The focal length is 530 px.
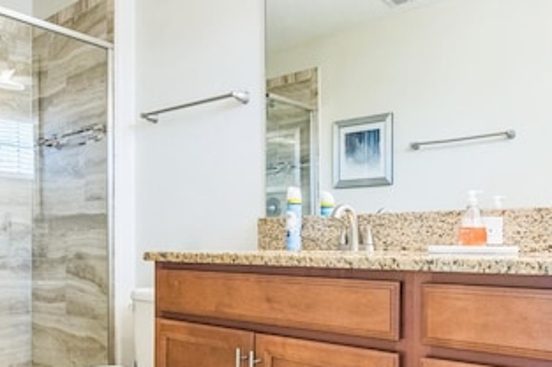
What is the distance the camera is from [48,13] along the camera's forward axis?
3181mm

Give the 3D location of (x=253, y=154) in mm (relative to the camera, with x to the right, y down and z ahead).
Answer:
(-84, -108, 2125)

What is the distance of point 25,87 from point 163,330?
1.92 metres

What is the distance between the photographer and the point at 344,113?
1.91 m

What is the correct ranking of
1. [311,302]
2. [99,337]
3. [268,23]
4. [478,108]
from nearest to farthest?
[311,302], [478,108], [268,23], [99,337]

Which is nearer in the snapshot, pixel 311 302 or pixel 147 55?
pixel 311 302

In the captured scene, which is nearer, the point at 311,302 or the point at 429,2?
the point at 311,302

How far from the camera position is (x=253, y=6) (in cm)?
219

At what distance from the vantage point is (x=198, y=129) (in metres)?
2.35

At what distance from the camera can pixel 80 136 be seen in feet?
9.16

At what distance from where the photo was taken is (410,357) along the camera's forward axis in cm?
104

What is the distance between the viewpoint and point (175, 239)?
2.41 meters

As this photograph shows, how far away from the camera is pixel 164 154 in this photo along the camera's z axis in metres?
2.52

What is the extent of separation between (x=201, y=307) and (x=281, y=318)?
30 cm

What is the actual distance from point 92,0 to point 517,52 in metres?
2.17

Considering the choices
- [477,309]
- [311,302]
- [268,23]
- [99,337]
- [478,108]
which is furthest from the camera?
[99,337]

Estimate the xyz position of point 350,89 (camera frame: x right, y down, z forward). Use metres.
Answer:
(0.27, -0.33, 1.90)

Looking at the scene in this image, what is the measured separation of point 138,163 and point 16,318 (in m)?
1.12

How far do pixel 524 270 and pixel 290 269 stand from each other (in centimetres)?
55

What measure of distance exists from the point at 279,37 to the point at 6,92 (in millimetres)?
1630

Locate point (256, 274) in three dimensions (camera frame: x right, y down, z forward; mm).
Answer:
(-47, 235, 1340)

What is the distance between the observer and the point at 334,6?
6.48 ft

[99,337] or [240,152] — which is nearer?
[240,152]
